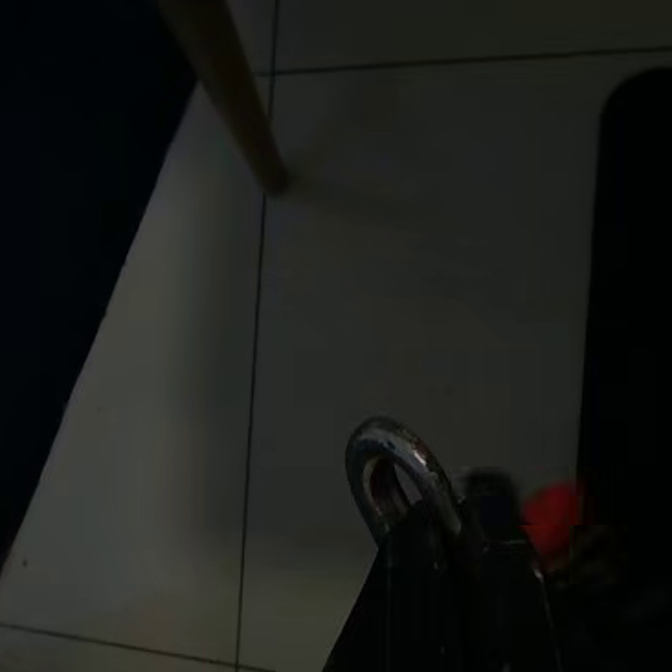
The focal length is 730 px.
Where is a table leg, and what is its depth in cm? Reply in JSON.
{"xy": [232, 90], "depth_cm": 51.3}
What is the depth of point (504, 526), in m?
0.09
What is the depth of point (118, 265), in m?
0.71
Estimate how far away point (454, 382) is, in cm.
63.2
